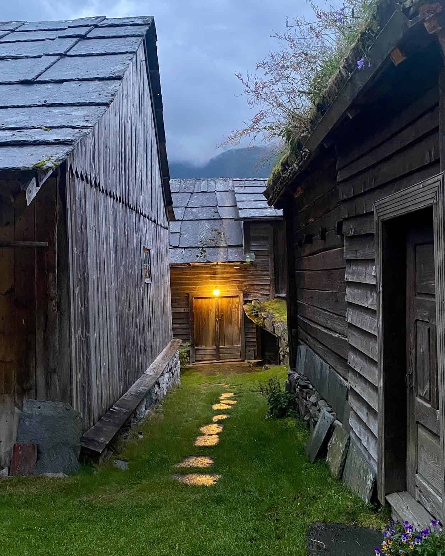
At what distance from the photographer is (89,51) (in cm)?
721

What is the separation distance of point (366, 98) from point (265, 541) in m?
3.41

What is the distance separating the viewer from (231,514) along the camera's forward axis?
441 centimetres

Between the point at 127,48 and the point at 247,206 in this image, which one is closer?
the point at 127,48

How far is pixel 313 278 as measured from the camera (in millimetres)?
7074

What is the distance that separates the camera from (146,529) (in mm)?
4135

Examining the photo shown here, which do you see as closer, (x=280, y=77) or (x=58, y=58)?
(x=280, y=77)

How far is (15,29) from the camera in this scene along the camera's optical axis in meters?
8.47

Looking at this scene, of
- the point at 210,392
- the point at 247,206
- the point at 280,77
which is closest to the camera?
the point at 280,77

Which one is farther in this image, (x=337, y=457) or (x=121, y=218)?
(x=121, y=218)

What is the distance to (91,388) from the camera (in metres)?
5.79

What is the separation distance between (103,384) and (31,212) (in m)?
2.39

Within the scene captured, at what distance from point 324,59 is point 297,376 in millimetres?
5156

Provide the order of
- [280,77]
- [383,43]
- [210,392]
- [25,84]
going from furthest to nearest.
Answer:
[210,392] > [25,84] > [280,77] > [383,43]

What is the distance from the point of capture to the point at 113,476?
5.36 metres

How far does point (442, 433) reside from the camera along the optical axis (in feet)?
8.95

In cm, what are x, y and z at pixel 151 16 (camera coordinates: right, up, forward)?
(-130, 476, 882)

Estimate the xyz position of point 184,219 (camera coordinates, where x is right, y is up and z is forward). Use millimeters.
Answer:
(-1417, 2196, 18327)

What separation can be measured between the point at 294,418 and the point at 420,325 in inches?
178

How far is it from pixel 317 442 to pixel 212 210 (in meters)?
13.9

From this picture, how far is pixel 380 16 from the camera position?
276 centimetres

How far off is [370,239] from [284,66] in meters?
2.04

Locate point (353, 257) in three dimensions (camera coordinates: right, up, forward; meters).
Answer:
(1.27, 0.19, 4.71)
